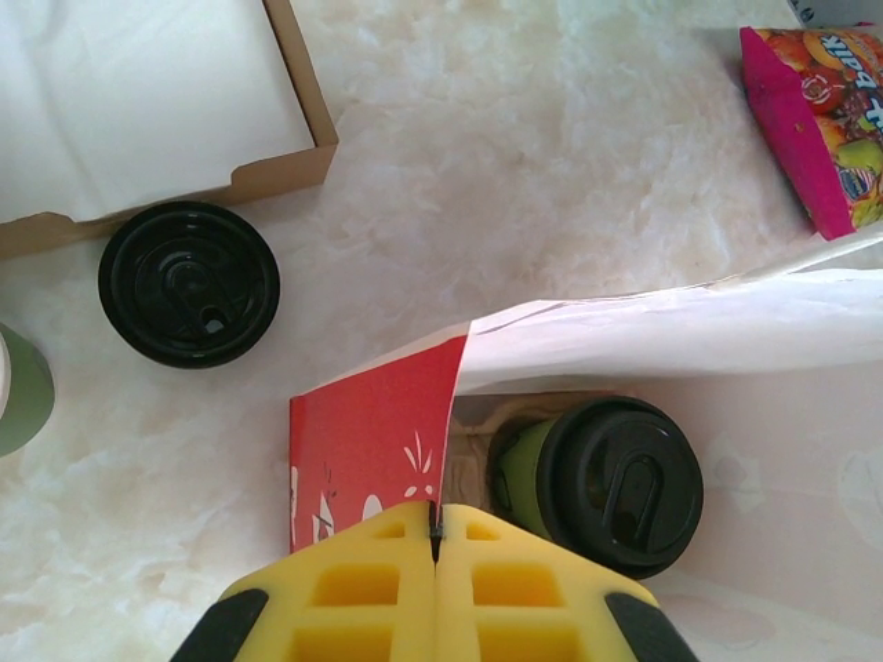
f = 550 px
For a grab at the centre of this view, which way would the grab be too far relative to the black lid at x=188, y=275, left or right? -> Right
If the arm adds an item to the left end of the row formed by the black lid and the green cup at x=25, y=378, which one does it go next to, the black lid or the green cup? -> The green cup
